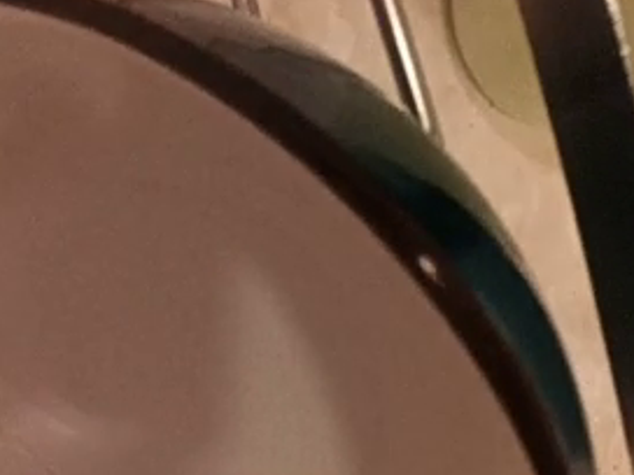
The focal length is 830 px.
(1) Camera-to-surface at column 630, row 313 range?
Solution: 82 mm
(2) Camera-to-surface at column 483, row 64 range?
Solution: 193 mm
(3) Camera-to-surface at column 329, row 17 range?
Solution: 184 mm
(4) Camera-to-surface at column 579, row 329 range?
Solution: 213 mm
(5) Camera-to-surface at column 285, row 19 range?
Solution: 180 mm
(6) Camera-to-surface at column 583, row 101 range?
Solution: 78 mm
